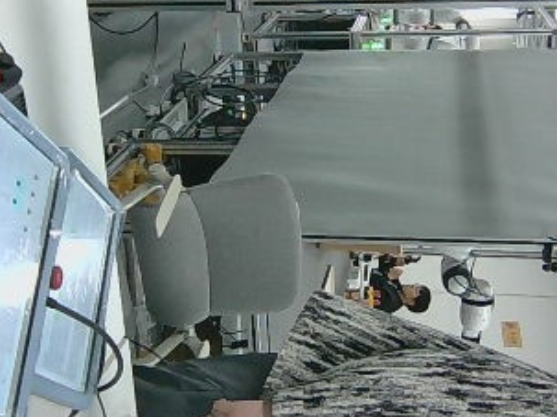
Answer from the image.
> What depth does the camera see point (116, 379) at in metres? A rough figure will do. Number only.
1.2
> Relative to the camera, is point (46, 188) farther off than point (63, 26)? True or false?
false
> How far from the camera would you say point (537, 397) is in metres? A rough figure will do. Number only.
1.6
> Depth reading at point (52, 127) in metres? A rough figure will do. Number only.
1.1
